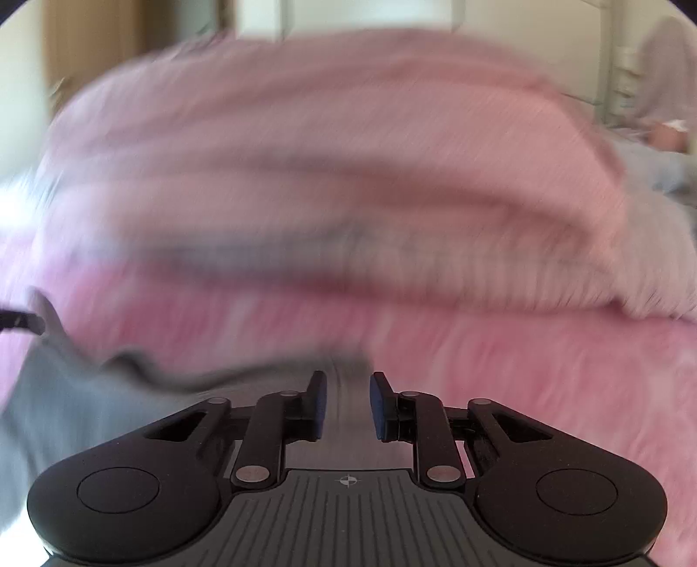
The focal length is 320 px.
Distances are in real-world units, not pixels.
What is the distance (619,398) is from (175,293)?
452 mm

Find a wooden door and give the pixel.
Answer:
(96, 48)

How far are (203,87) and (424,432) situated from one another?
0.330 meters

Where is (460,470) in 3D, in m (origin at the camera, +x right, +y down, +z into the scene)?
(0.023, 0.034, 0.057)

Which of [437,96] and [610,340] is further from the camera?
[610,340]

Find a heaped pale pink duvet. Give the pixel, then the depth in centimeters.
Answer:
[327, 144], 24.6 centimeters

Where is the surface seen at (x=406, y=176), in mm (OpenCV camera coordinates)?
(50, -104, 256)

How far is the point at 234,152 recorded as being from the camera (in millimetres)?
270

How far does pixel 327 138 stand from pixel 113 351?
0.283 meters

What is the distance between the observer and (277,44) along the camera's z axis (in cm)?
22.5

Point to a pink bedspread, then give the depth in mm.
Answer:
(545, 371), 233 mm

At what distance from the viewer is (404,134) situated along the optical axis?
0.221 meters

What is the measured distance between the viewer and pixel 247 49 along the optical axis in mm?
232

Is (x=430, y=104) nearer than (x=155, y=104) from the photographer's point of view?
Yes

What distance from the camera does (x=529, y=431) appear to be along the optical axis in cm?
7.1

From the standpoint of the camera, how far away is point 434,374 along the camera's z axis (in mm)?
241

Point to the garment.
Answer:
[65, 401]

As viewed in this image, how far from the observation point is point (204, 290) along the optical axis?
32.5 cm

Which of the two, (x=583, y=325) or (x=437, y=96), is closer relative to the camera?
(x=437, y=96)

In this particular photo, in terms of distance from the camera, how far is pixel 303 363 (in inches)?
10.03

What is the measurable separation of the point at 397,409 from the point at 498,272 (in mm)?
242
